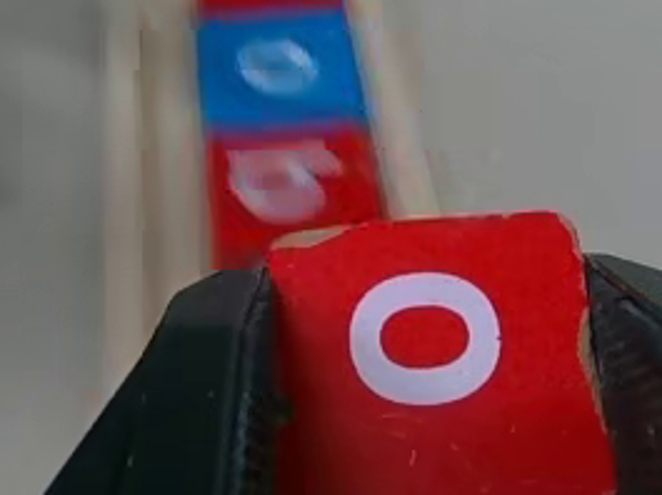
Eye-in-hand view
So how far is the spot at pixel [458, 136] from the red letter block near [433, 381]? Roughly is fine. Tell me briefly.
Roughly 110 millimetres in a straight line.
So how far is the spot at pixel [638, 453] from the spot at pixel [236, 78]? Roughly is fine. Tell me briefly.
Roughly 128 millimetres in a straight line.
So how far is the spot at pixel [256, 461] from the spot at pixel [458, 378]? Roughly is fine. Tell me briefly.
Roughly 24 millimetres in a straight line.
So how far is the spot at pixel [373, 63] from the spot at pixel [126, 411]? Roughly is fine. Tell me briefly.
Roughly 142 millimetres in a straight line.
The spot at pixel [638, 453] closer than the spot at pixel [236, 78]? Reply YES or NO.
YES.
Looking at this photo, what's the depth of the red letter block near [433, 381]? Roughly is fine. Tell me briefly.
Depth: 90 millimetres.
For this image, is the camera closer to the spot at pixel [458, 136] or not, when compared with the spot at pixel [126, 411]? Reply YES or NO.
NO.
